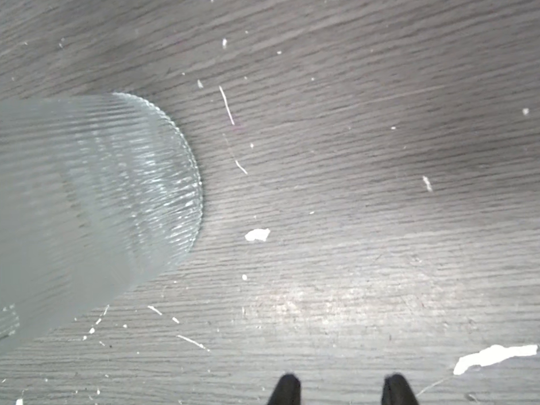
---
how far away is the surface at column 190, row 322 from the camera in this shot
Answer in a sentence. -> The camera sees the surface at column 190, row 322 at a depth of 22.4 cm.
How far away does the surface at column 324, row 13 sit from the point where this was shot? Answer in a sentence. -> The surface at column 324, row 13 appears at a camera distance of 14.7 cm.
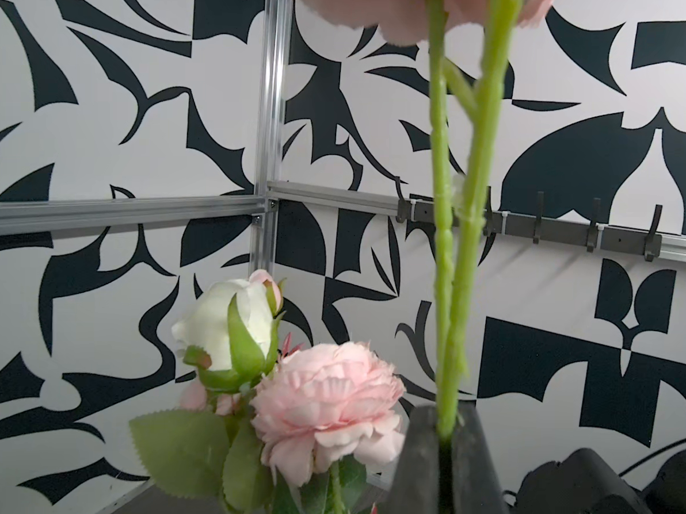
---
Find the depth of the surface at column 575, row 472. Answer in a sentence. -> The distance from the camera to the surface at column 575, row 472 is 21.7 cm.
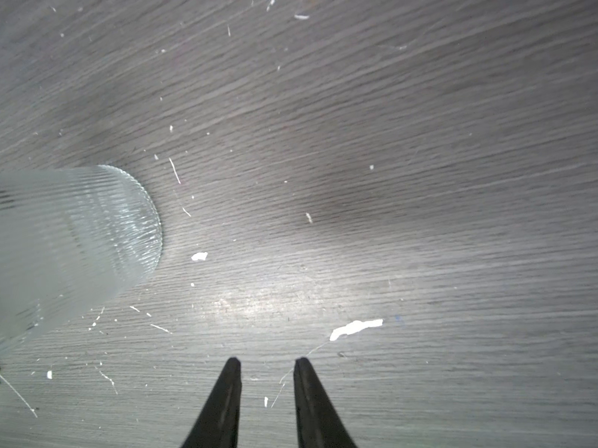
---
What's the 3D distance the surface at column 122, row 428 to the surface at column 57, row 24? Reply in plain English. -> Straight-line distance, the surface at column 122, row 428 to the surface at column 57, row 24: 32.4 cm.
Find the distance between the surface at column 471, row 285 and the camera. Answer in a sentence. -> The z-distance from the camera to the surface at column 471, row 285 is 14.3 cm.
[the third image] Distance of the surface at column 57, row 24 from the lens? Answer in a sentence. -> The surface at column 57, row 24 has a depth from the camera of 15.4 cm.
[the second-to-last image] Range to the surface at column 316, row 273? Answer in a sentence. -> In camera coordinates, the surface at column 316, row 273 has a depth of 83.1 cm.
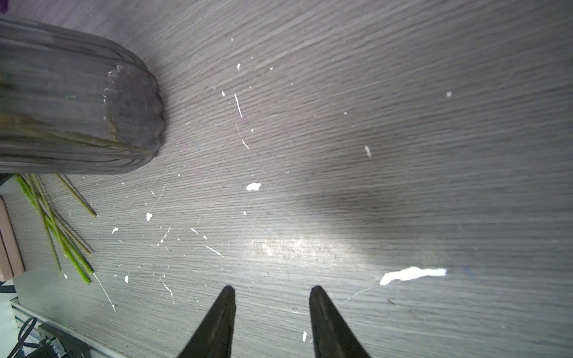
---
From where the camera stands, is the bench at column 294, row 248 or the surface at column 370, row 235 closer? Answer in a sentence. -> In this photo, of the bench at column 294, row 248 and the surface at column 370, row 235, the one closer to the camera is the surface at column 370, row 235.
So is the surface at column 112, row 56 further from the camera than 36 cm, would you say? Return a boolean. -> false
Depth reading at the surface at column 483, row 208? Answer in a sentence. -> From the lens, the surface at column 483, row 208 is about 9.8 cm away.
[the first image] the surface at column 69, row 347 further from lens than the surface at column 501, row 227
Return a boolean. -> true
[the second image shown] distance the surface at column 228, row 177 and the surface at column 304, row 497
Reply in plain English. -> Straight-line distance, the surface at column 228, row 177 to the surface at column 304, row 497: 67.4 cm.
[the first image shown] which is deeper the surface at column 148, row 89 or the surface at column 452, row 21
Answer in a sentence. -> Measured from the camera, the farther of the surface at column 148, row 89 and the surface at column 452, row 21 is the surface at column 148, row 89.
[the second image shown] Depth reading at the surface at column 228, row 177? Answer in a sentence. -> Seen from the camera, the surface at column 228, row 177 lies at a depth of 79.3 cm.
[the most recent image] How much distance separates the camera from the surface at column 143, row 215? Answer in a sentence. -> Measured from the camera, the surface at column 143, row 215 is 22.3 cm away.
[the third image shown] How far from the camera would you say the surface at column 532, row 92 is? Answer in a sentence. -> Looking through the camera, the surface at column 532, row 92 is about 12.1 cm away.
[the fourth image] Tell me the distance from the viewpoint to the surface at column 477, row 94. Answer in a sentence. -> The camera sees the surface at column 477, row 94 at a depth of 9.2 cm.
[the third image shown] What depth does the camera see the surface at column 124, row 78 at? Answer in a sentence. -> The surface at column 124, row 78 lies at roughly 15.4 cm from the camera.
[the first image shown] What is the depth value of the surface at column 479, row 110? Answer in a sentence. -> Relative to the camera, the surface at column 479, row 110 sits at a depth of 12.7 cm.
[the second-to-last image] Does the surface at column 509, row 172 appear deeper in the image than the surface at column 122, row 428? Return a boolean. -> false
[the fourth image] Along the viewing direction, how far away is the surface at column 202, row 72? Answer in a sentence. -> The depth of the surface at column 202, row 72 is 15.7 cm.
